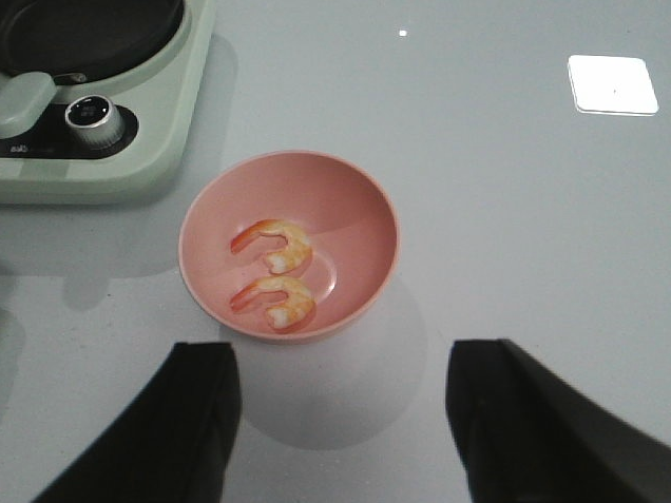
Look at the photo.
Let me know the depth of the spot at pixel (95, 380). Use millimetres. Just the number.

335

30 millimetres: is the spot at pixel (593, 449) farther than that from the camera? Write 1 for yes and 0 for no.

1

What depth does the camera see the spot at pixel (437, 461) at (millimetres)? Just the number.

308

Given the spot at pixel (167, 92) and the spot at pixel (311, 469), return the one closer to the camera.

spot at pixel (311, 469)

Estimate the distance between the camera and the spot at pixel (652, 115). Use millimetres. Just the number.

442

